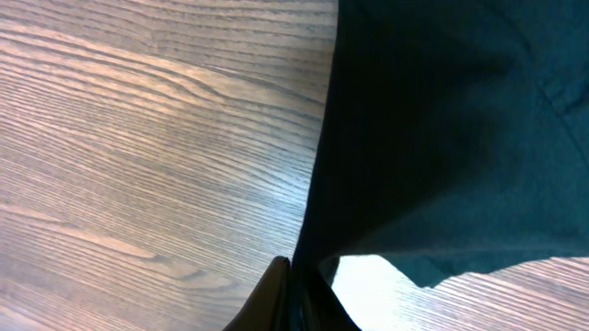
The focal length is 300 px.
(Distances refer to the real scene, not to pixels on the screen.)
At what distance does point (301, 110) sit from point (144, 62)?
0.097 meters

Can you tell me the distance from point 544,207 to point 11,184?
38.7 cm

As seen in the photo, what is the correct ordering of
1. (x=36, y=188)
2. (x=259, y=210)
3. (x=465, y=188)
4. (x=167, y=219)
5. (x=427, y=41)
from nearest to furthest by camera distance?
1. (x=427, y=41)
2. (x=465, y=188)
3. (x=259, y=210)
4. (x=167, y=219)
5. (x=36, y=188)

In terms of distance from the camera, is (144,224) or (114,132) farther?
(144,224)

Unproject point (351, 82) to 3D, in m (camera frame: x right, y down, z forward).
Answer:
(0.027, -0.042, 0.149)

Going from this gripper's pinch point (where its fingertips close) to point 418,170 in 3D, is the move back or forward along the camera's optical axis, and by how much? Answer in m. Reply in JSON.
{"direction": "forward", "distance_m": 0.061}

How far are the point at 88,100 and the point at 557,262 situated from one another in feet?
0.987

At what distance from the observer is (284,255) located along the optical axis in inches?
8.43

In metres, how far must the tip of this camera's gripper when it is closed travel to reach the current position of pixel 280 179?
0.095

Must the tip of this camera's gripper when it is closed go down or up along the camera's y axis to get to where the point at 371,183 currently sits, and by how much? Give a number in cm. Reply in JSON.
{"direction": "up", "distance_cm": 2.4}

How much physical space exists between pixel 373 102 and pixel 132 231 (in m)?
0.216

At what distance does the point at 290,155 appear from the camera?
177mm

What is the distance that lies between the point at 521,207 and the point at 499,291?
0.067 m

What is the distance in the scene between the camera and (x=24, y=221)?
27.8 centimetres

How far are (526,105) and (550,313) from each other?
5.39 inches

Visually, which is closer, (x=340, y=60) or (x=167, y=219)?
(x=340, y=60)

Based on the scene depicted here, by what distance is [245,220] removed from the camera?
0.683 ft

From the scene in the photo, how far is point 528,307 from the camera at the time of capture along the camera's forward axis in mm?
183

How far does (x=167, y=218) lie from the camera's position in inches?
8.95

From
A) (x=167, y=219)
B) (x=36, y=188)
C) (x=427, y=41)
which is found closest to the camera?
(x=427, y=41)

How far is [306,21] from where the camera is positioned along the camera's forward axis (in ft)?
0.468

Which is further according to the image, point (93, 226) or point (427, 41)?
point (93, 226)

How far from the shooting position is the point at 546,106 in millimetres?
130

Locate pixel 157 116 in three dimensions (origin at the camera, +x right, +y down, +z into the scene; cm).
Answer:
(-8.7, -3.2, 18.8)

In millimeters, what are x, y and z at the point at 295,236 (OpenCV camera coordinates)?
(0, 48, 204)

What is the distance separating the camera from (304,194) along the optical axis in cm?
18.7

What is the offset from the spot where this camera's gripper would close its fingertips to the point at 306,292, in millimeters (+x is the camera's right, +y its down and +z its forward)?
(3, -4, -25)
